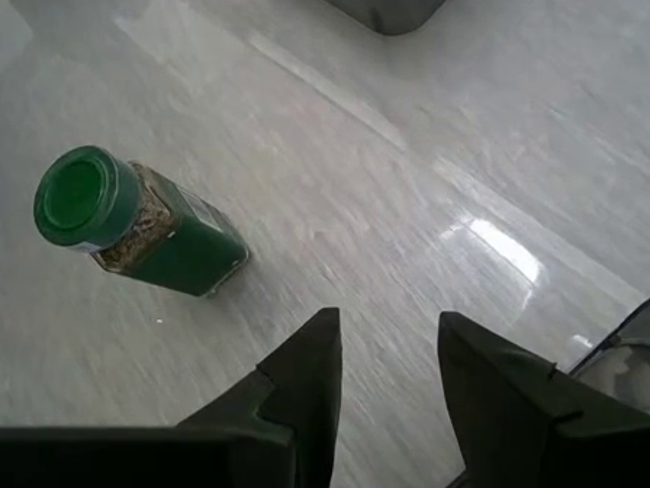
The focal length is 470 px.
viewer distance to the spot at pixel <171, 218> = 22.2 cm.
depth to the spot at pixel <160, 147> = 33.7 cm.
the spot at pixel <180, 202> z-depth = 23.8 cm.
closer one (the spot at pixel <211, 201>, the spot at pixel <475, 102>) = The spot at pixel <475, 102>.
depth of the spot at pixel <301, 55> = 31.6 cm.
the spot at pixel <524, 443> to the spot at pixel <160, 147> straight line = 32.3 cm.
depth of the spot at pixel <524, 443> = 6.4 cm.
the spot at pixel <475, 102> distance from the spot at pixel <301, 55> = 12.3 cm.
